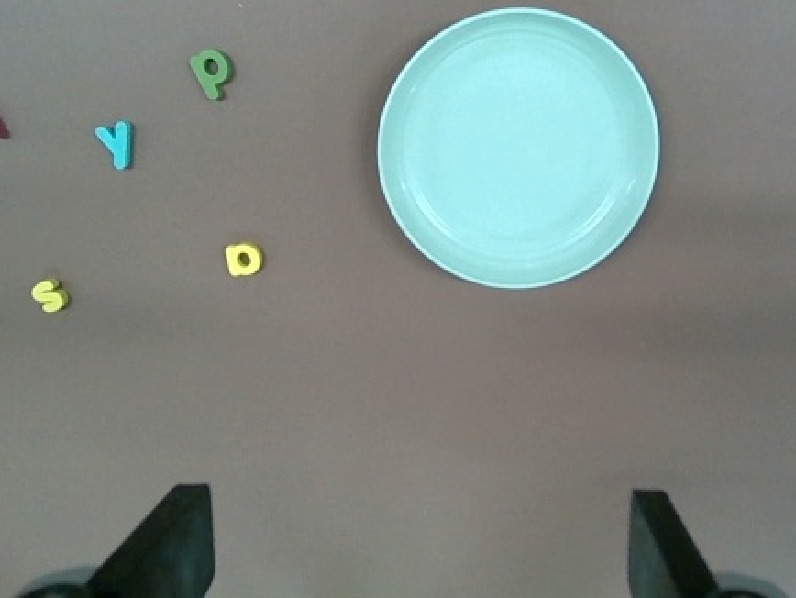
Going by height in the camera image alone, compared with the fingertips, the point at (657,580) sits lower.
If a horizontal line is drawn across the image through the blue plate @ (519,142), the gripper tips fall below it.
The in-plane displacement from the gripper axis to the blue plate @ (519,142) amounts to 48 mm to the right and 94 mm up.
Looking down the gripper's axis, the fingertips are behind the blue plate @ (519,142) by 366 mm.
